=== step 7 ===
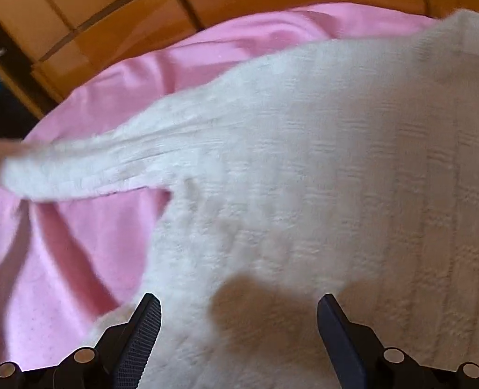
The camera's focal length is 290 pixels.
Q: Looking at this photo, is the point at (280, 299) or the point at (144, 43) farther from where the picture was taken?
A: point at (144, 43)
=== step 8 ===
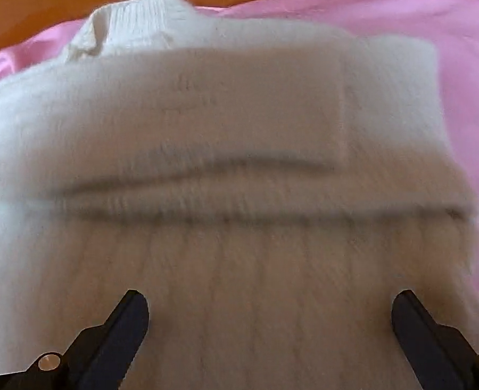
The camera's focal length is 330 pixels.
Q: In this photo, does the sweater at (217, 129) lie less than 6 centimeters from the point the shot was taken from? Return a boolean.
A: False
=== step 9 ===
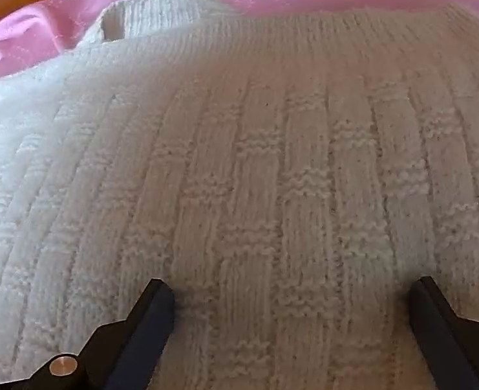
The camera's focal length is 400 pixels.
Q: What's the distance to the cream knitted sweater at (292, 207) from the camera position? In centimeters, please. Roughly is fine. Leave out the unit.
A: 14
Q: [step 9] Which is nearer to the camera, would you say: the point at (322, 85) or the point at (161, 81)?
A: point at (322, 85)
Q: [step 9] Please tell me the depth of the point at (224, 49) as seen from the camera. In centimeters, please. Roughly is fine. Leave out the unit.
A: 21
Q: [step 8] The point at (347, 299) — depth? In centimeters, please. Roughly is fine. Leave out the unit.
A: 11
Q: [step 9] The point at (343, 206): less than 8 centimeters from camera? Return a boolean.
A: False
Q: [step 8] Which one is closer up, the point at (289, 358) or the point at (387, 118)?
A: point at (289, 358)
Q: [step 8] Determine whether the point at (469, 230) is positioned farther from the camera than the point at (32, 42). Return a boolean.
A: False
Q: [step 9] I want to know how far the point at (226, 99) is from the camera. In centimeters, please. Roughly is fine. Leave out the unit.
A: 18
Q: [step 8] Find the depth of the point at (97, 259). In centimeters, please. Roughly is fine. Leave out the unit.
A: 14
